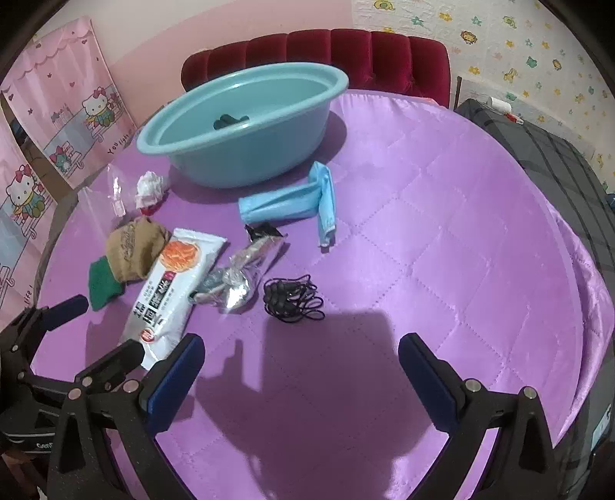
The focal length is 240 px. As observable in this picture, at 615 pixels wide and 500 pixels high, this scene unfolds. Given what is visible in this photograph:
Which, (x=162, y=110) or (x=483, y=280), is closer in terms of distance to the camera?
(x=483, y=280)

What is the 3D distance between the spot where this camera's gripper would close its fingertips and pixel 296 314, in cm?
4.3

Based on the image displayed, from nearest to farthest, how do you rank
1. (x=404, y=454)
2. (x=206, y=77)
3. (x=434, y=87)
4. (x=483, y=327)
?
1. (x=404, y=454)
2. (x=483, y=327)
3. (x=434, y=87)
4. (x=206, y=77)

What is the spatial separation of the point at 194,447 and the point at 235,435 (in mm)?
42

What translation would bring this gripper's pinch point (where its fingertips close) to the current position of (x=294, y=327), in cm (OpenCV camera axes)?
(-0.8, 0.9, 4.1)

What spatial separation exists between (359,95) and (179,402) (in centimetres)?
50.5

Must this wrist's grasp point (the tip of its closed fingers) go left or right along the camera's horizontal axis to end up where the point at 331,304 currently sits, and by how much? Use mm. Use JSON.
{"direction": "right", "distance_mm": 20}

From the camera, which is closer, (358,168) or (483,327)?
(483,327)

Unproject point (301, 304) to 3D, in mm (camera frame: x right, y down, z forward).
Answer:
(-2, 28, 173)

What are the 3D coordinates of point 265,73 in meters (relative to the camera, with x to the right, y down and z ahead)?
(-0.063, -0.315, 0.288)

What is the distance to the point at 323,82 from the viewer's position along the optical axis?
0.249m

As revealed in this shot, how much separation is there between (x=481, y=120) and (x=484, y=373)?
45.23 inches

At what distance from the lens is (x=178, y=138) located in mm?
274

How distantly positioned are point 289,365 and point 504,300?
0.612ft

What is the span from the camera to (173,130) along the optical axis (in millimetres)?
265

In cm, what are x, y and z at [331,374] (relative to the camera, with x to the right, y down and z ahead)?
(1.9, 7.4, 15.0)

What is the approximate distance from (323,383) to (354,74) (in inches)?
41.81

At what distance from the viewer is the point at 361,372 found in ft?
0.481

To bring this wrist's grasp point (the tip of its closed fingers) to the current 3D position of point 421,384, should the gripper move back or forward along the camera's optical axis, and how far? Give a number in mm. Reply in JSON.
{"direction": "back", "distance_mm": 49}

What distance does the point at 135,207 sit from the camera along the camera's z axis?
249 mm

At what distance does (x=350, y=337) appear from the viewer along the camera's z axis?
0.524 ft

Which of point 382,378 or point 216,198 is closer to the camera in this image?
point 382,378

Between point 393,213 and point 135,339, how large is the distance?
0.264 metres

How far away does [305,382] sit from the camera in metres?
0.149

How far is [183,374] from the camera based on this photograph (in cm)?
8.2

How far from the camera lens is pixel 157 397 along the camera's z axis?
0.060 metres

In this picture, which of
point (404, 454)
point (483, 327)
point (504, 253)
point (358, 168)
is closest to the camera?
point (404, 454)
